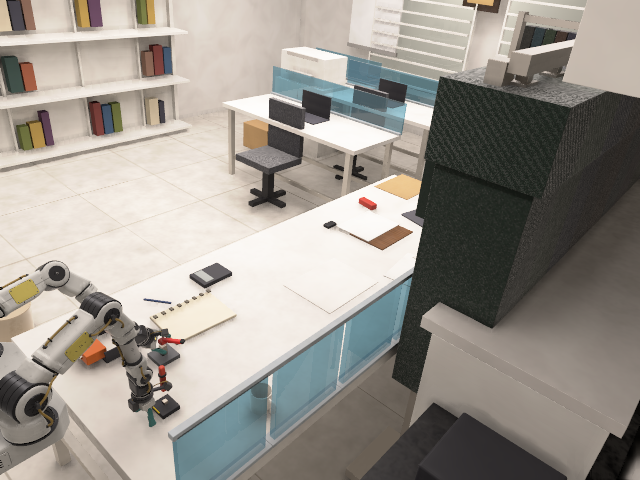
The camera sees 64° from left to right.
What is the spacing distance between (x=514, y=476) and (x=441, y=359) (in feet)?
1.407

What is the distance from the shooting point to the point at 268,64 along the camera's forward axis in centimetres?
781.7

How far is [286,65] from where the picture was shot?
6.036 meters

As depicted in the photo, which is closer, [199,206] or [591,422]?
[591,422]

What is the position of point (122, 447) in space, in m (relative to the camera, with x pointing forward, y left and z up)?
(1.650, 0.636, -0.668)

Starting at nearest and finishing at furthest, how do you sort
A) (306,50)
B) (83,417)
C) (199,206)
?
1. (83,417)
2. (199,206)
3. (306,50)

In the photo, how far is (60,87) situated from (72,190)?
140.0cm

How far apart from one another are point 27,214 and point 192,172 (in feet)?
5.405

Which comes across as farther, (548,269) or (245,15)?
(245,15)

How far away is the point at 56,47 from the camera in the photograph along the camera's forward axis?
17.483 ft

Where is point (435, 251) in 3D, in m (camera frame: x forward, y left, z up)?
(1.839, -0.415, -0.041)

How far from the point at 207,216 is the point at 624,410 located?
12.297 feet

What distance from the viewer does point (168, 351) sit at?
201.7 cm

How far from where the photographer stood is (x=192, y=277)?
96.97 inches

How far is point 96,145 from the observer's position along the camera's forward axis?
5.712m

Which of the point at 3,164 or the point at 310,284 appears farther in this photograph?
the point at 3,164

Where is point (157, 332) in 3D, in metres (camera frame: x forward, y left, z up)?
(1.904, 0.604, -0.344)

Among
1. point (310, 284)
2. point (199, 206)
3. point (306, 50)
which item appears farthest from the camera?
point (306, 50)

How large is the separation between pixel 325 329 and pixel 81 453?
1293 mm

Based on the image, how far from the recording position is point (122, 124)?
621.9 cm

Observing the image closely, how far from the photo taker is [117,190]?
4956 mm

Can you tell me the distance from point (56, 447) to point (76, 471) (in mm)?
158

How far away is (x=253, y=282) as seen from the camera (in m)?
2.500
